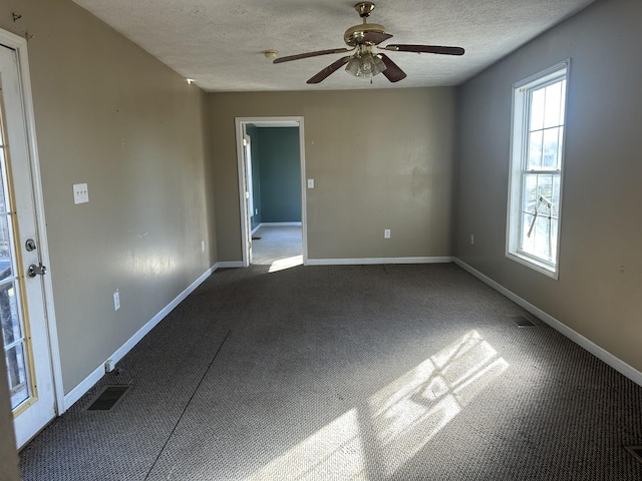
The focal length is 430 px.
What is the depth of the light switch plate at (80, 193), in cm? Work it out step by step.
Edges: (81, 183), (81, 204)
Actual size ≈ 12.7 cm
Apparent size = 204 − 183 = 21 px
Depth = focal length × actual size ÷ apparent size = 430 × 12.7 ÷ 21 = 260.0 cm
